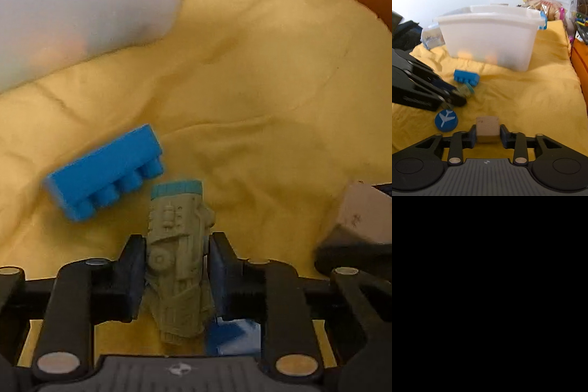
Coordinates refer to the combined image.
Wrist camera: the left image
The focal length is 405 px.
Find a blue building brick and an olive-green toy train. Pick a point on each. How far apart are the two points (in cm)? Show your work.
Blue building brick: at (105, 172), depth: about 16.5 cm
Olive-green toy train: at (178, 255), depth: about 14.5 cm
Gap in the image plane: about 4.2 cm
Depth gap = 16.5 - 14.5 = 2.0 cm
Distance = sqrt(gap in the image plane^2 + depth gap^2) = sqrt(4.2^2 + 2.0^2) = 4.7 cm
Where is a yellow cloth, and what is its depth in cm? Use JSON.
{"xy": [258, 72], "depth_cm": 24.4}
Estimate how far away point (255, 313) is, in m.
0.10
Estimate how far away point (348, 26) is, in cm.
28.0
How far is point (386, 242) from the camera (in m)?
0.15
